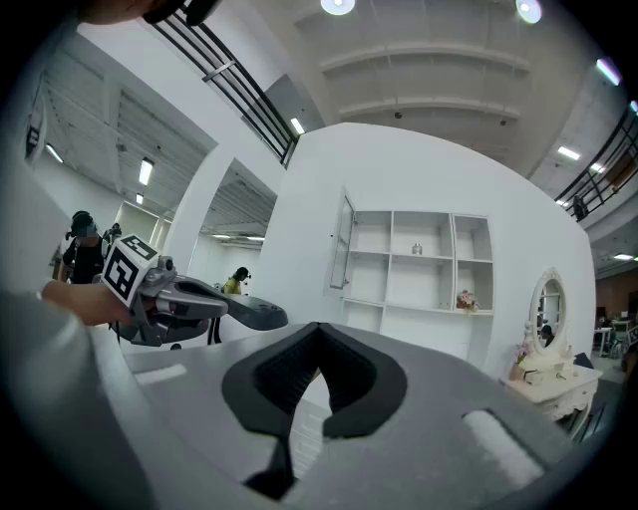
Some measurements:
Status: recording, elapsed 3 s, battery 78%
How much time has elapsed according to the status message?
3 s
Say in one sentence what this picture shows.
A fisheye view past a gripper's jaws shows a bright white room with wall shelves, a white vanity table with an oval mirror, and a few people in the background.
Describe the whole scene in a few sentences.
The view is from a fisheye camera with dark gripper jaws at the bottom, and a hand holding a second device with black-and-white square markers on the left. Ahead is a white wall with mostly empty shelves and an open door, and to the right stands an ornate white dressing table with an oval mirror. People are visible in the background at left, and the high ceiling has lights and dark railings on either side.
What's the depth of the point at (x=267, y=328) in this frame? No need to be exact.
About 3 ft.
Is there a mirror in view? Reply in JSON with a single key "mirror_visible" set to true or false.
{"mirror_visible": true}
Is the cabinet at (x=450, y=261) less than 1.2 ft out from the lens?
No.
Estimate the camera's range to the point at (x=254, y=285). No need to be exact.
About 5 ft.
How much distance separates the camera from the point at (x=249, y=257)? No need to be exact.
About 15 ft.
